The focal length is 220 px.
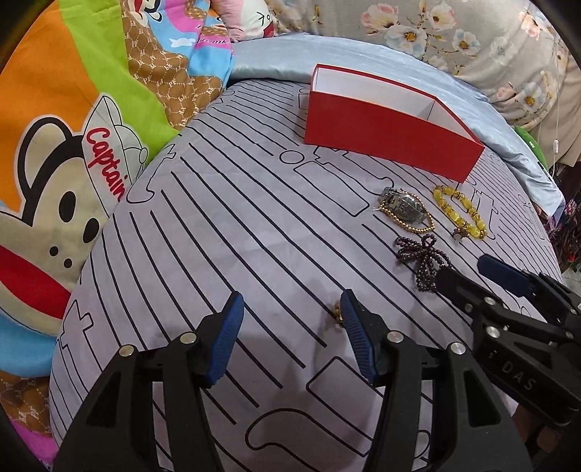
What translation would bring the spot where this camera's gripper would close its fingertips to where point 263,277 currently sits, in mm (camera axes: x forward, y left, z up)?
(17, 18, 7)

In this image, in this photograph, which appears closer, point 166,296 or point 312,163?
point 166,296

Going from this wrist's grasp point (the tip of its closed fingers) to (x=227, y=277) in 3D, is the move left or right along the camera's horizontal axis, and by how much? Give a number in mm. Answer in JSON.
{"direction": "left", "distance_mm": 42}

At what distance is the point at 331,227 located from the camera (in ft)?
0.572

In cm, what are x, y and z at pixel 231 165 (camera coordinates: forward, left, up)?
(20.7, 5.8, 7.0)

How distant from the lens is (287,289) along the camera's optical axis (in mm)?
144

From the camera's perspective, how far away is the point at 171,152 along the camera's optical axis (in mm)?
218

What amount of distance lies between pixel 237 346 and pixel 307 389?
0.049 meters

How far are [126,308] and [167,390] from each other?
0.108m

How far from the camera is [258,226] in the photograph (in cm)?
17.0

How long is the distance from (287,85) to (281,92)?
0.154 ft

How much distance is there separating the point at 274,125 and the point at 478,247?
280 mm

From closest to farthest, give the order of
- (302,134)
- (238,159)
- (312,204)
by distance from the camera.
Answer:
(312,204) → (238,159) → (302,134)

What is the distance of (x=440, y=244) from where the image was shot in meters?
0.174

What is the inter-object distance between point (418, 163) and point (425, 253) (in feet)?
0.436

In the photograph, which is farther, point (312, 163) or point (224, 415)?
point (312, 163)

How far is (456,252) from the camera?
0.560ft

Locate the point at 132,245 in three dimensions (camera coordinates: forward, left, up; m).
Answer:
(0.149, 0.129, -0.008)

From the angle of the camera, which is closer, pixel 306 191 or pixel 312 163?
pixel 306 191

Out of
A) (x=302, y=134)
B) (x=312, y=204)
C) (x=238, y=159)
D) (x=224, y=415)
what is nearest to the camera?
(x=224, y=415)

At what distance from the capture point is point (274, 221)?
0.173 m

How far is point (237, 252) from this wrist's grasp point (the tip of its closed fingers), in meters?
0.051

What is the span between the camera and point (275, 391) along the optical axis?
4.17 inches

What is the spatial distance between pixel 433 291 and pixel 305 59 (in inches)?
21.07

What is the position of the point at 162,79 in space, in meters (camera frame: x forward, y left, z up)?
(0.264, 0.218, 0.267)

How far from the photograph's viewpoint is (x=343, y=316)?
0.379ft

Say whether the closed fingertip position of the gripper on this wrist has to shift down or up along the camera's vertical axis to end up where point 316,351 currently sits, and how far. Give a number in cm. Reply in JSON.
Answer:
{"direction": "down", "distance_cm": 3.5}
